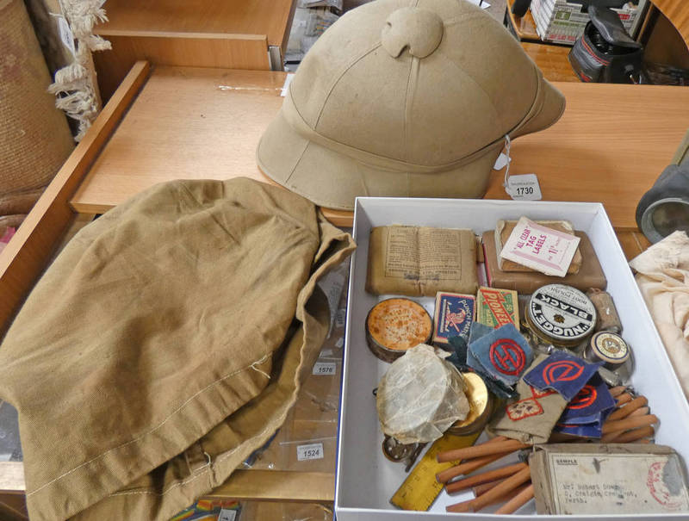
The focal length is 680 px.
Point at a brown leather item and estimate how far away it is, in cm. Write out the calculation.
Position in the image: (540, 279)
Edges: (486, 268), (605, 275)
Apparent size = sqrt((605 - 486)^2 + (275 - 268)^2) = 119 px
Physical size ≈ 12.3 cm
Depth = focal length * physical size / apparent size = 680 * 12.3 / 119 = 70.3 cm
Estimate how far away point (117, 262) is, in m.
0.643
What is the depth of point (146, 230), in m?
0.668
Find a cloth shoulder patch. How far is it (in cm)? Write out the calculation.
Position in the image: (561, 374)
Edges: (524, 377), (597, 370)
Apparent size = sqrt((597 - 524)^2 + (377 - 370)^2) = 73 px
Physical size ≈ 6.5 cm
Depth = focal length * physical size / apparent size = 680 * 6.5 / 73 = 60.5 cm
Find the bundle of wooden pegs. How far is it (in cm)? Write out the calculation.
Position in the image: (520, 472)
Edges: (448, 491), (649, 413)
Apparent size = sqrt((649 - 448)^2 + (491 - 413)^2) = 216 px
Physical size ≈ 18.9 cm
Depth = focal length * physical size / apparent size = 680 * 18.9 / 216 = 59.5 cm
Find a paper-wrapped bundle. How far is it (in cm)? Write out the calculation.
Position in the image: (420, 396)
Edges: (399, 441), (441, 355)
Apparent size = sqrt((441 - 399)^2 + (441 - 355)^2) = 96 px
Physical size ≈ 8.4 cm
Depth = focal length * physical size / apparent size = 680 * 8.4 / 96 = 59.5 cm
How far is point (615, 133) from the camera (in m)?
0.887
